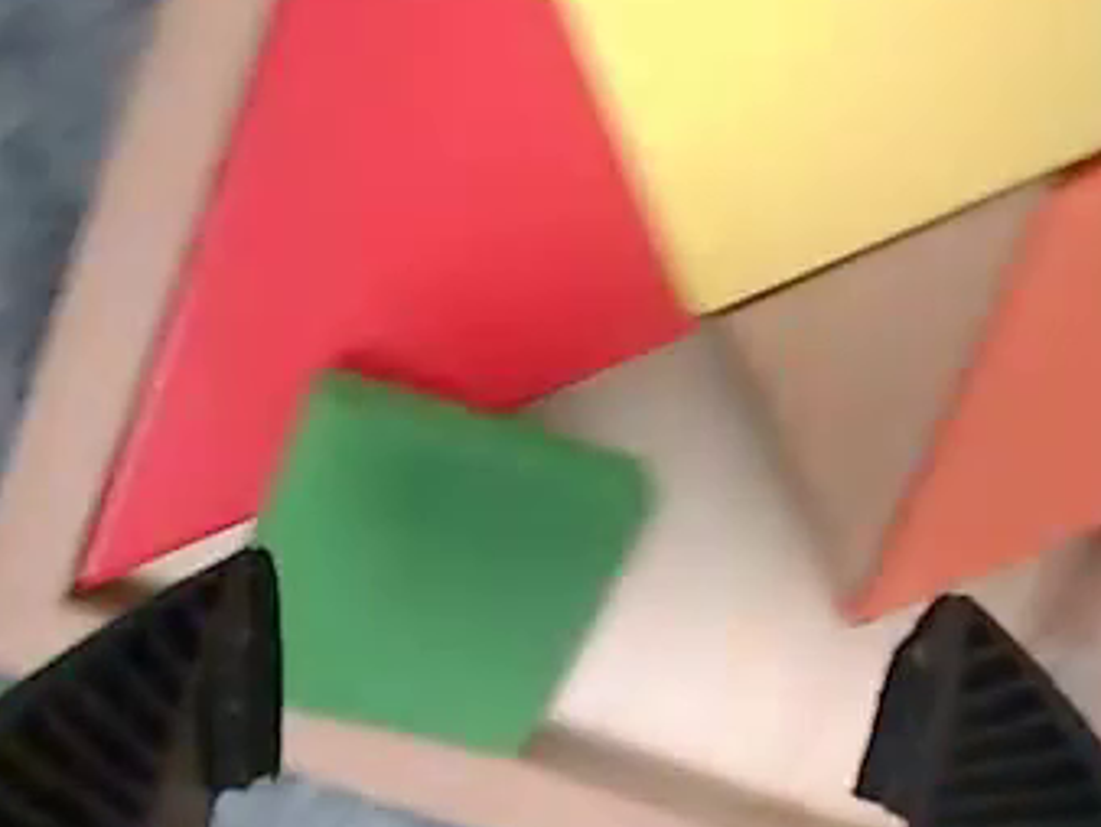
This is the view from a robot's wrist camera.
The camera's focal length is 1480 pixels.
Q1. Give me the depth of the yellow triangle at 851,27. Measure in centimetres.
A1. 14.5 cm

Q2. Ignore everything else; how wide is the green square (centimetres)?
A2. 3.7 cm

Q3. Along the viewing direction, how far away is the green square (centimetres)?
A3. 15.4 cm

